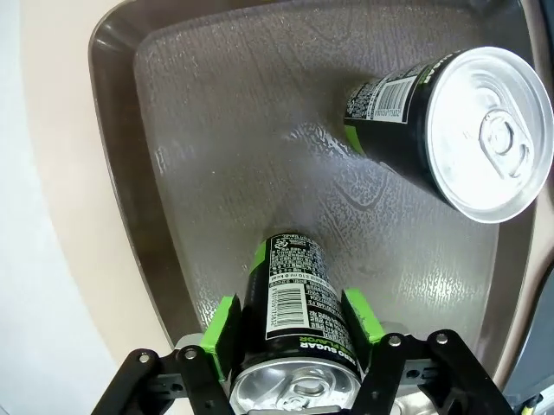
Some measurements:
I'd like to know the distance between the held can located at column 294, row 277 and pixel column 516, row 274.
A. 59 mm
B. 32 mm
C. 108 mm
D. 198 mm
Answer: D
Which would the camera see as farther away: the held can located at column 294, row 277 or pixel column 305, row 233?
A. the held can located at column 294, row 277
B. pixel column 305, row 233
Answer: B
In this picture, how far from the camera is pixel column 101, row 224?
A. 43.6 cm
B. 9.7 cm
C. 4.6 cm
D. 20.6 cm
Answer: D
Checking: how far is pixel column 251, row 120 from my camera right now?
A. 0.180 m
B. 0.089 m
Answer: A
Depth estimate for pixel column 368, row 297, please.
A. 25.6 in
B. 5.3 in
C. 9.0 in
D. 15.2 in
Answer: C
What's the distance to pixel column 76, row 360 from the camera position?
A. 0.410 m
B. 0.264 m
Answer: B
